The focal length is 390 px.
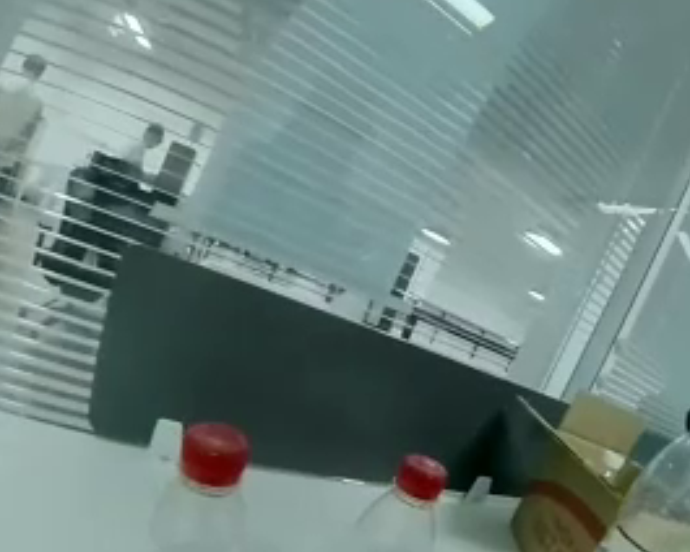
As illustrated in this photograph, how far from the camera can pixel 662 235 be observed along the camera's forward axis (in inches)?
28.19

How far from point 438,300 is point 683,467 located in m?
0.538

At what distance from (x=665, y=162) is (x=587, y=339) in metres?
0.465

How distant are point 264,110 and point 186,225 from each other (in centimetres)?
17.9

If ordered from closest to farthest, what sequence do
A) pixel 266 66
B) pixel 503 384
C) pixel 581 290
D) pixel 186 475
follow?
1. pixel 186 475
2. pixel 266 66
3. pixel 503 384
4. pixel 581 290

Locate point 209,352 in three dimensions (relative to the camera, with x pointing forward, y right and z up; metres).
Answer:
(0.526, -0.173, -0.089)

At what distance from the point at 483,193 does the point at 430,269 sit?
15.9 centimetres

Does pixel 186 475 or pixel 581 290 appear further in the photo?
pixel 581 290

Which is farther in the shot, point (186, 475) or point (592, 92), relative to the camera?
point (592, 92)

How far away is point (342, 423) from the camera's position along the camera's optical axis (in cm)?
58.0

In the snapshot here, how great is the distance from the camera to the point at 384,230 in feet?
2.115

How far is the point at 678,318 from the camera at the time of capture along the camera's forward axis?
0.784 metres

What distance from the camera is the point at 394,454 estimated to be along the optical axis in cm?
60.7

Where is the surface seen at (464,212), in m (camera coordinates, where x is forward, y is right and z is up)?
(0.665, 0.193, 0.113)

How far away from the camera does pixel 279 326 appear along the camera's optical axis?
54.3 cm

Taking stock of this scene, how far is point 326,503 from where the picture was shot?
20.54 inches

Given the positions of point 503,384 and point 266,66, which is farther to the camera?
point 503,384

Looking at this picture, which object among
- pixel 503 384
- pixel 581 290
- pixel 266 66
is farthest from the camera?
pixel 581 290

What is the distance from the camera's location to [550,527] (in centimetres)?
44.1

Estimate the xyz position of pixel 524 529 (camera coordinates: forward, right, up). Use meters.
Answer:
(0.516, 0.272, -0.421)

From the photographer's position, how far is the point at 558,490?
18.34 inches

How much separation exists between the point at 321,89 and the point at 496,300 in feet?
1.466

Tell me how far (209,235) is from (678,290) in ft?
3.347
